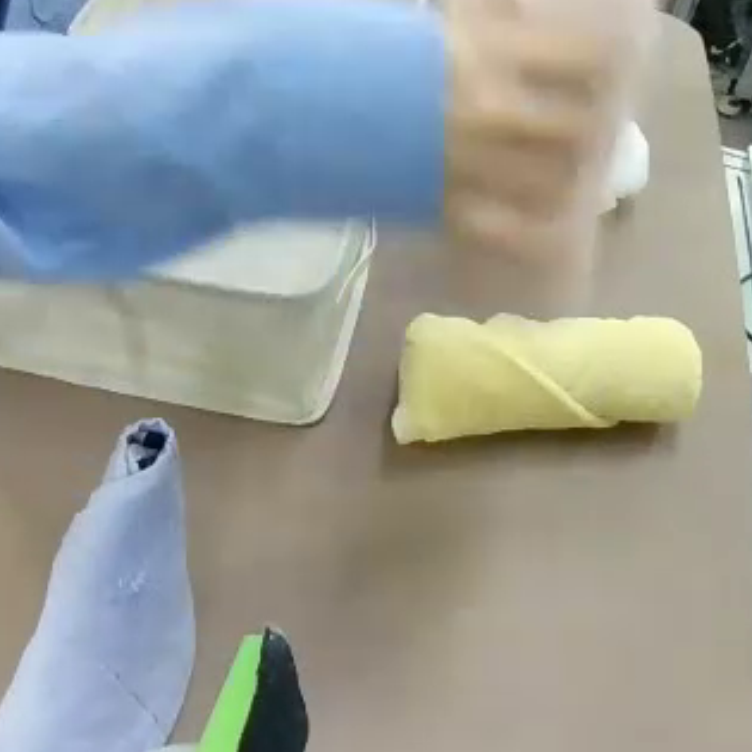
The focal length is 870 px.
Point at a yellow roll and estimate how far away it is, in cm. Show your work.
Location: (509, 373)
Edge pixels: (399, 379), (700, 379)
Apparent span = 700 − 399 = 301 px
Physical span ≈ 21.5 cm
Depth = focal length × physical span / apparent span = 870 × 21.5 / 301 = 62.1 cm
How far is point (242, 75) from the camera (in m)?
0.290
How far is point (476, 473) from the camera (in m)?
0.607
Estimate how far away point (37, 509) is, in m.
0.532
